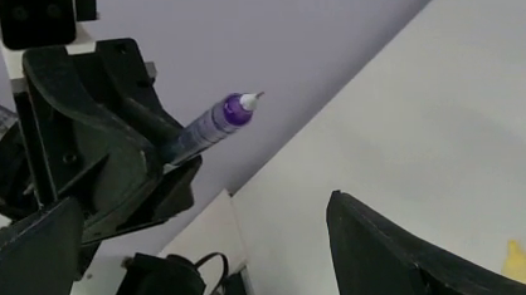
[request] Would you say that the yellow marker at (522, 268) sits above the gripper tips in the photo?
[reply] no
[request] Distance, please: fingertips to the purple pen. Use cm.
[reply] 3.5cm
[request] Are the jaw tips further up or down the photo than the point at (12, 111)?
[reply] down
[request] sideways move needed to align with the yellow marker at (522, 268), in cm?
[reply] right: 21.5cm
